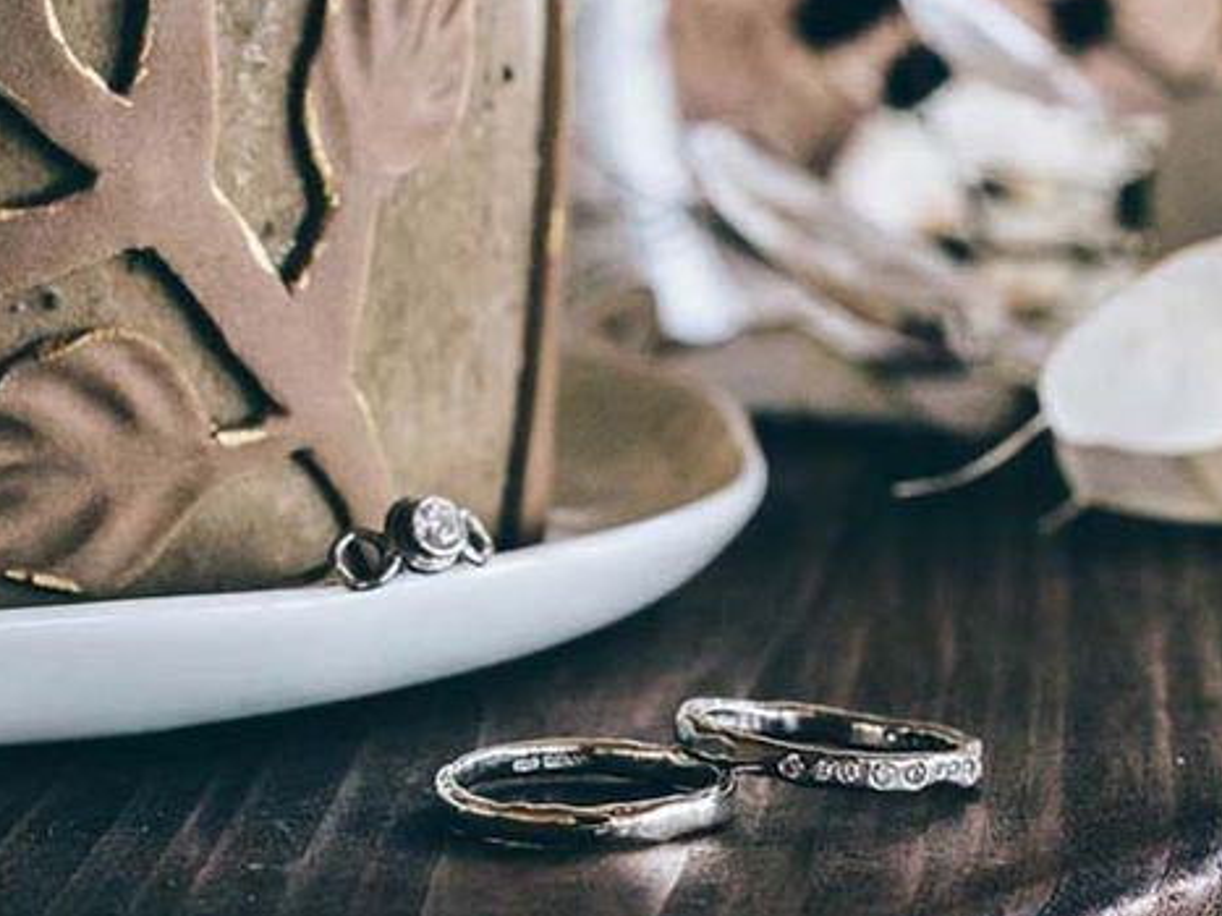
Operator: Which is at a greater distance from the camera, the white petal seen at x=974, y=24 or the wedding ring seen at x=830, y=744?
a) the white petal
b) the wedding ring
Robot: a
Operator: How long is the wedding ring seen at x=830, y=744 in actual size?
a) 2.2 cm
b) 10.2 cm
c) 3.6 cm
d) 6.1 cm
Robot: a
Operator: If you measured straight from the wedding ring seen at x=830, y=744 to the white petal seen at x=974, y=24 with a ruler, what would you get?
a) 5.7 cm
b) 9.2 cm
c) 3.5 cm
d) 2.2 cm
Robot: b
